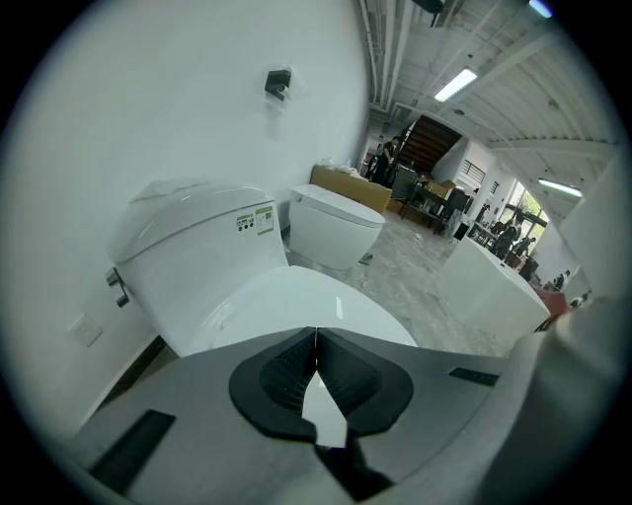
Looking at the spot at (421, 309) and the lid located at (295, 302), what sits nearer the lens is the lid located at (295, 302).
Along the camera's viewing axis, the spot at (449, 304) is 1140 mm out.
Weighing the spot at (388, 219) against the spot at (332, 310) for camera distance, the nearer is the spot at (332, 310).
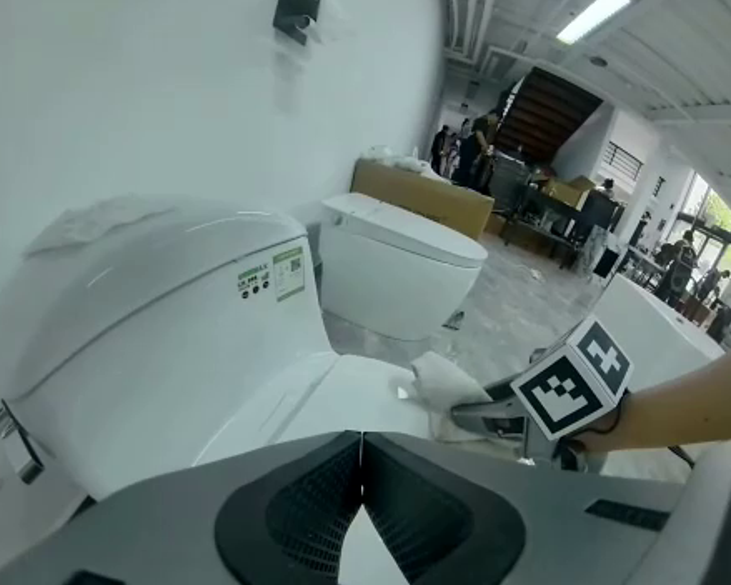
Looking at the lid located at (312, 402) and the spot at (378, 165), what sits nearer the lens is the lid located at (312, 402).
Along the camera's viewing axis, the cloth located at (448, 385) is 293 mm out.
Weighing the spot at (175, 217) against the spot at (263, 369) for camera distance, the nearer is the spot at (175, 217).
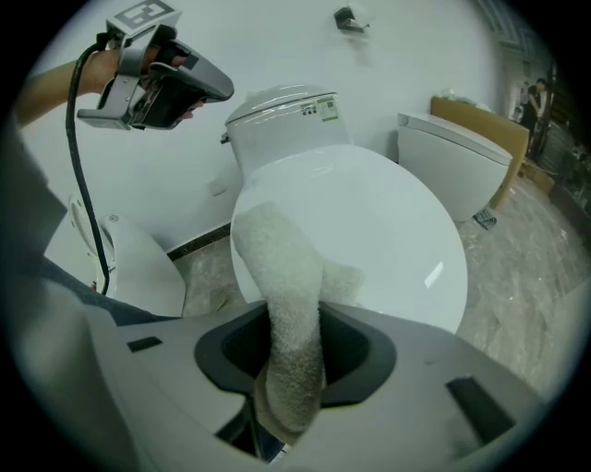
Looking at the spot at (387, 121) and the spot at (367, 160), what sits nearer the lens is the spot at (367, 160).
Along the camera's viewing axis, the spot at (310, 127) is 380 mm out.
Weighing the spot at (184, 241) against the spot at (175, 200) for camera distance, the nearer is the spot at (175, 200).
